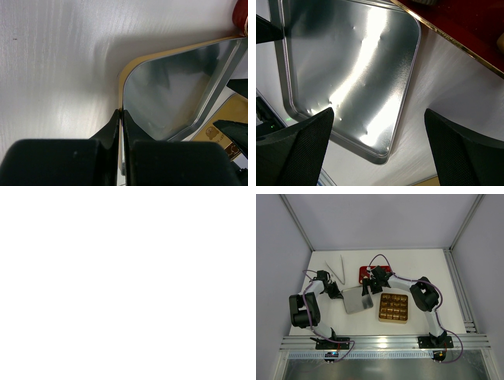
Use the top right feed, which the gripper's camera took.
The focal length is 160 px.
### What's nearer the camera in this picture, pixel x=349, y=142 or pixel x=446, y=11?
pixel x=446, y=11

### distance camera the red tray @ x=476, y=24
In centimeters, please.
10.3

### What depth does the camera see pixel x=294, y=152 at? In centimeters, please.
8.0

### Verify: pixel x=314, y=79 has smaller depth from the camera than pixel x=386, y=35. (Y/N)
N

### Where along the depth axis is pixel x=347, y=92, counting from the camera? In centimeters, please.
20.4

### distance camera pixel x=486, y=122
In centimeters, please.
12.2

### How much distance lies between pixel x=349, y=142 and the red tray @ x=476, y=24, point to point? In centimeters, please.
21.5

